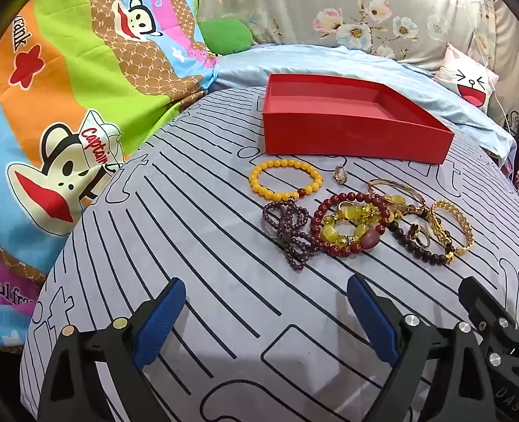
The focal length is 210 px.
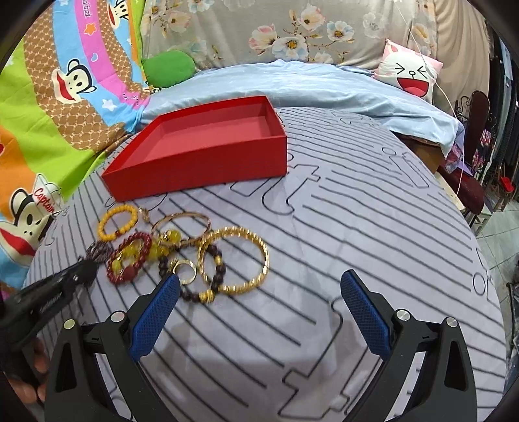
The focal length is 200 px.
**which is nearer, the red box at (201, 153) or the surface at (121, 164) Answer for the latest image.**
red box at (201, 153)

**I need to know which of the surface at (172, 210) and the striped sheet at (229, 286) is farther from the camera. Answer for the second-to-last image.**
surface at (172, 210)

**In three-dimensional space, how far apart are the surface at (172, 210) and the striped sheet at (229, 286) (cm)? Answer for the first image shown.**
9.2

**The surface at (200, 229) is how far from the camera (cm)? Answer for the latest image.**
19.0

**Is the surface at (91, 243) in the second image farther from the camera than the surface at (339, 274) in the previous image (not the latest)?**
Yes.

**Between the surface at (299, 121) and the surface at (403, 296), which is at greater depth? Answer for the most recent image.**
surface at (299, 121)

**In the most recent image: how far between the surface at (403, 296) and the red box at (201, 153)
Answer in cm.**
23.0

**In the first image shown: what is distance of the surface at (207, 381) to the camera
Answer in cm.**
8.8

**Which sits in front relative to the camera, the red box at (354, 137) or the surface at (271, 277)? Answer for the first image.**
surface at (271, 277)

